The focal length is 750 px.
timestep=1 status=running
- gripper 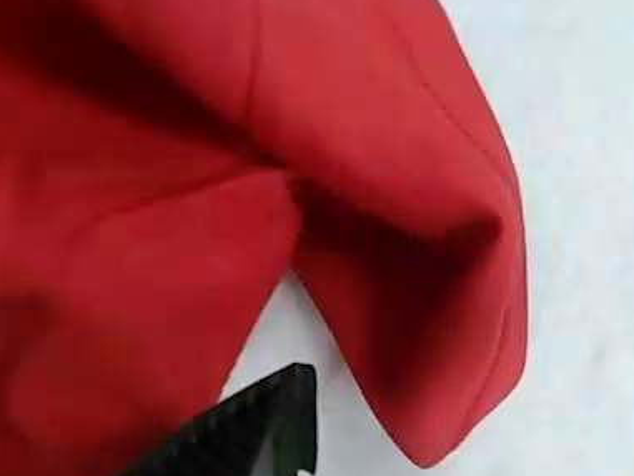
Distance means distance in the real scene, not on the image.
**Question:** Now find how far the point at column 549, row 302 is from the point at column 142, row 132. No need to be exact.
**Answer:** I'd say 10 cm.

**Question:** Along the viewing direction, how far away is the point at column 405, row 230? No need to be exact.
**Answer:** About 16 cm from the camera.

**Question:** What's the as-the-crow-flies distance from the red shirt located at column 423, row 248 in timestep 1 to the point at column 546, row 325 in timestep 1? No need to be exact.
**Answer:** Approximately 4 cm.

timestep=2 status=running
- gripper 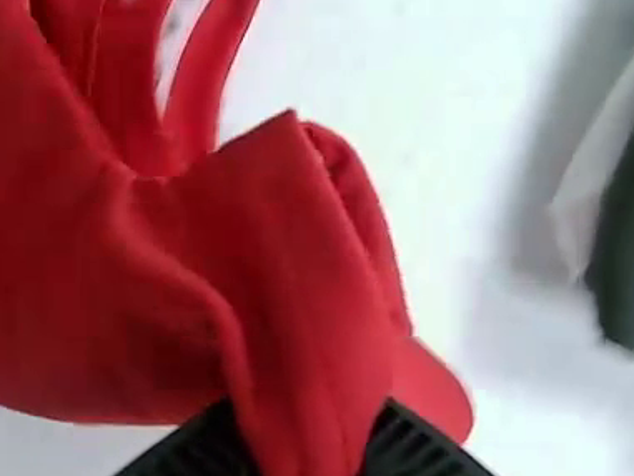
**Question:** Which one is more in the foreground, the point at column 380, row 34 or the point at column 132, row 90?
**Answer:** The point at column 132, row 90 is nearer the lens.

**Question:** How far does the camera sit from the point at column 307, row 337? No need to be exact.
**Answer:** The camera is 11 cm from the point at column 307, row 337.

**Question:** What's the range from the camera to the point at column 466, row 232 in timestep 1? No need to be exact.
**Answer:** Estimated at 16 cm.

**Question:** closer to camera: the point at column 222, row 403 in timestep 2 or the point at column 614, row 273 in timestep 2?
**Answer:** It's the point at column 222, row 403 in timestep 2.

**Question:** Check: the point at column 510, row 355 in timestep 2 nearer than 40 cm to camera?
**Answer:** Yes.

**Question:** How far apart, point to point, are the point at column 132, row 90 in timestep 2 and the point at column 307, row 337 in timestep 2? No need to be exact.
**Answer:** 11 cm or so.

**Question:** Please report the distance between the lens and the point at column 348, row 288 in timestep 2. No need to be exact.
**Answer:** Looks like 12 cm.

